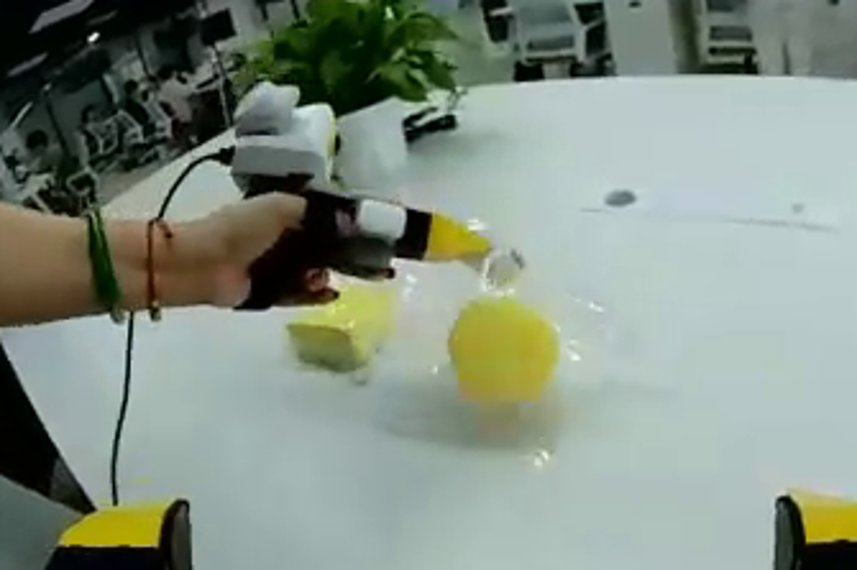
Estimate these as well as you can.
**Question:** So how far is the round yellow silicone block at x=505, y=343 from the potted plant at x=367, y=54 in cm?
**Answer:** 58

**Question:** Measure the width of the round yellow silicone block at x=505, y=343 from the image. Report lengths in cm.
**Answer:** 8

**Question:** distance camera the round yellow silicone block at x=505, y=343
Report lengths in cm.
**Answer:** 37

**Question:** Give me the depth of the potted plant at x=367, y=54. Report lengths in cm.
**Answer:** 76

